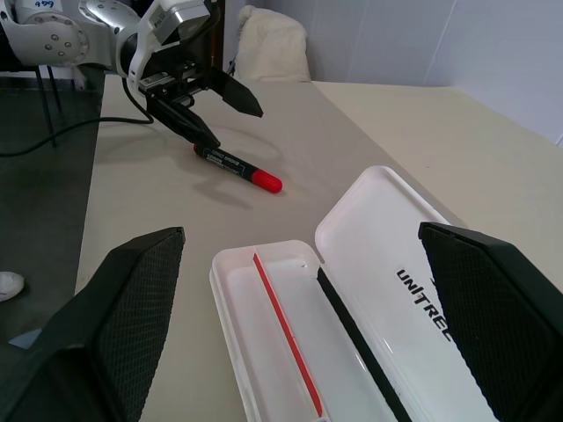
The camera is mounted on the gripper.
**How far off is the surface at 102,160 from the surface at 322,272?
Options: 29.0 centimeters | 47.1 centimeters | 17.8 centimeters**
29.0 centimeters

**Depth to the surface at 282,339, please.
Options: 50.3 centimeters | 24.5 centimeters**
24.5 centimeters

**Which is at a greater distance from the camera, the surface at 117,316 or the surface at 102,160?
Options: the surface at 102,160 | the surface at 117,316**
the surface at 102,160

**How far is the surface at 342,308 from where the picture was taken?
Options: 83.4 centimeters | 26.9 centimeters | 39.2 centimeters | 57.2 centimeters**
26.9 centimeters

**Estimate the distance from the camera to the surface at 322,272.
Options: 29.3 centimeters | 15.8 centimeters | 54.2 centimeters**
29.3 centimeters

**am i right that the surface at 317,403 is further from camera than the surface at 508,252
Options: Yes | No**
Yes

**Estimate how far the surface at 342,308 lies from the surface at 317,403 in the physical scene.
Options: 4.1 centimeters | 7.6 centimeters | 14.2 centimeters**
7.6 centimeters

